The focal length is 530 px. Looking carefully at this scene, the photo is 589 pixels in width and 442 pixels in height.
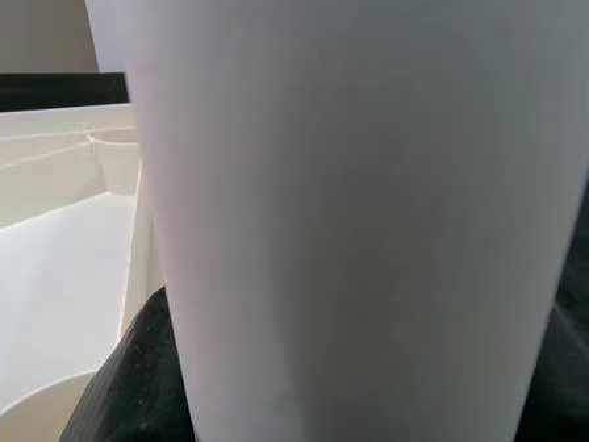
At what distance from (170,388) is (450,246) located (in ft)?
0.113

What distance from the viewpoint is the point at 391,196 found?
0.048 meters

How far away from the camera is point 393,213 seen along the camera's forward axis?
0.049m

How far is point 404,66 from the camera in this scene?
4.4cm

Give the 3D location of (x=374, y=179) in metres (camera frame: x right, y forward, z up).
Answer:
(0.007, 0.047, 0.004)

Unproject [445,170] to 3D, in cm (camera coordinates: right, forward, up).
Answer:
(1.3, 4.8, 0.5)

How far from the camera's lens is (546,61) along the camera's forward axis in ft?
0.151

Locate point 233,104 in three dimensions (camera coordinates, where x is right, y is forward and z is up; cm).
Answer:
(-0.5, 4.7, 1.0)

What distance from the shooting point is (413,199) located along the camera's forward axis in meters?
0.048

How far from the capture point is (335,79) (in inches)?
1.73

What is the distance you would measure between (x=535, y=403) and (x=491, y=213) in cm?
2.3

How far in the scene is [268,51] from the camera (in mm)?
44

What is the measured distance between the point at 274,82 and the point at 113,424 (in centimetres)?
3.9

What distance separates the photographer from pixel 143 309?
0.076 meters

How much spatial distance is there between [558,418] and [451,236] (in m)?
0.024

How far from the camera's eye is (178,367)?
0.063 metres

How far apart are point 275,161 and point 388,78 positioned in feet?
0.039

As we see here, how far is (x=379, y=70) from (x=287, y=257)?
0.062 feet
